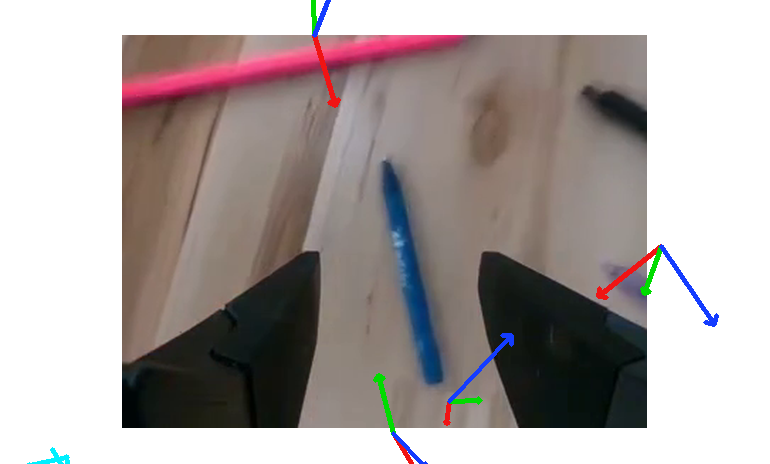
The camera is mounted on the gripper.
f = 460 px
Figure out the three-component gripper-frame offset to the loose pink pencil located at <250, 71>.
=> left 2.2 inches / up 1.6 inches / forward 3.6 inches
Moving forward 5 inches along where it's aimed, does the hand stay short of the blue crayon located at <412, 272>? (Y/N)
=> N
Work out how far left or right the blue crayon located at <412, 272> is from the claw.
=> right 0.3 inches
